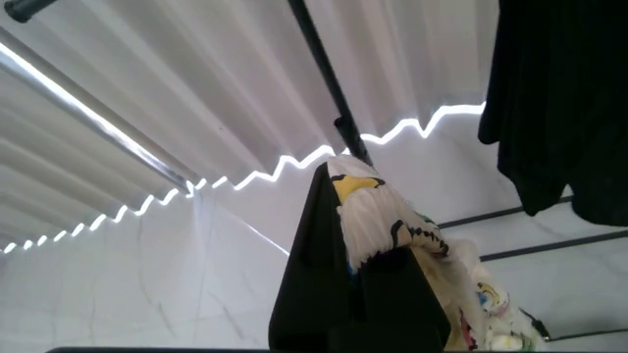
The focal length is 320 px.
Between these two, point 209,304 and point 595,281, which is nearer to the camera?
point 595,281

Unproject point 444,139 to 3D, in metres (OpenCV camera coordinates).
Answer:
(0.565, -0.160, 1.348)

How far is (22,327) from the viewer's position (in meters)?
1.80

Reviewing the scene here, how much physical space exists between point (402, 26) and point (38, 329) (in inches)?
92.16

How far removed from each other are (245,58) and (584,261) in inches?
52.46

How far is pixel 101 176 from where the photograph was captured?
5.896 ft

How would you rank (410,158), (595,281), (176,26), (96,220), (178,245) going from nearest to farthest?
(595,281)
(176,26)
(410,158)
(178,245)
(96,220)

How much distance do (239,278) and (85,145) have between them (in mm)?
1033

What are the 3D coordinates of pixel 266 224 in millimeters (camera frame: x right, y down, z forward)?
(-204, 217, 1494)

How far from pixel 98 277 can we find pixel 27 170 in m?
0.68

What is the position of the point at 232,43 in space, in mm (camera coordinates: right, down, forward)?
(-296, -509, 1214)

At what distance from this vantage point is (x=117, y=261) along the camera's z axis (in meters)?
1.76

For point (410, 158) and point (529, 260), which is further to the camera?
point (410, 158)

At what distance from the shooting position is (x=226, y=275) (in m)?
1.43

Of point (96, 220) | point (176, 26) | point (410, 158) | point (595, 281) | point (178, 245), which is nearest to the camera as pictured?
point (595, 281)

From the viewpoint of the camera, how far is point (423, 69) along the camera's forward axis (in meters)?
1.25

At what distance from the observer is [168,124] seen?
4.946 ft

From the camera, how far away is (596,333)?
849 mm

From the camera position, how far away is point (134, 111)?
4.660 feet

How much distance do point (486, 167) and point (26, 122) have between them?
77.86 inches

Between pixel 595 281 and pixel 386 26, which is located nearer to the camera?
pixel 595 281

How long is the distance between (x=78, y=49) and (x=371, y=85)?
1.12 meters

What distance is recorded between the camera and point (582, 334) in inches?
33.77
